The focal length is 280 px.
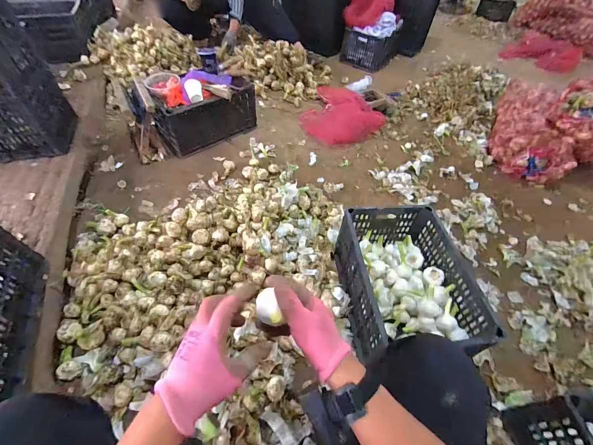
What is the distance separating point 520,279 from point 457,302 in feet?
1.42

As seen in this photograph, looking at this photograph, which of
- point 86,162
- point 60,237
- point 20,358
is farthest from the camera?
point 86,162

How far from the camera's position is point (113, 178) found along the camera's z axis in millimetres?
1187

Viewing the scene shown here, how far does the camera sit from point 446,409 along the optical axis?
36.8cm

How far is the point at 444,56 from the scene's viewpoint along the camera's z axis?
7.210 feet

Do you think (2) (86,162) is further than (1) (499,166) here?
No

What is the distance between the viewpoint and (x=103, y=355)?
0.75 metres

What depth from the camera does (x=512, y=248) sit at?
112.5 cm

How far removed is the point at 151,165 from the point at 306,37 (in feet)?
5.16

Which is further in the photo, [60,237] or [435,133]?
[435,133]

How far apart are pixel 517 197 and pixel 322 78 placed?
127.7cm

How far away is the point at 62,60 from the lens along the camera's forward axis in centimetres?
144.7

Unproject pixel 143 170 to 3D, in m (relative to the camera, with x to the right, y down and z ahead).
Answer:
(-0.682, -0.229, 1.244)

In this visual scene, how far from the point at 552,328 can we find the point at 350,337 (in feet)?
2.20

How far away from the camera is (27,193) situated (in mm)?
934

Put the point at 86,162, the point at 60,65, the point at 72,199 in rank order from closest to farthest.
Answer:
the point at 72,199 → the point at 86,162 → the point at 60,65

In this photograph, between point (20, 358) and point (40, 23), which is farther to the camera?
point (40, 23)

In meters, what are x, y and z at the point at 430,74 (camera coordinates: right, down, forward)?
(0.949, -1.055, 1.990)

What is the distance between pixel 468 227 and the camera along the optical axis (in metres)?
1.18

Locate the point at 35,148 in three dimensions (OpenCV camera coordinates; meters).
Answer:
(-0.977, -0.278, 1.049)

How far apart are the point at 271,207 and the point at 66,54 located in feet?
4.76

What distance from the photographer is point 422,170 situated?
4.434 feet

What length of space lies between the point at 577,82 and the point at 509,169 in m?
0.39
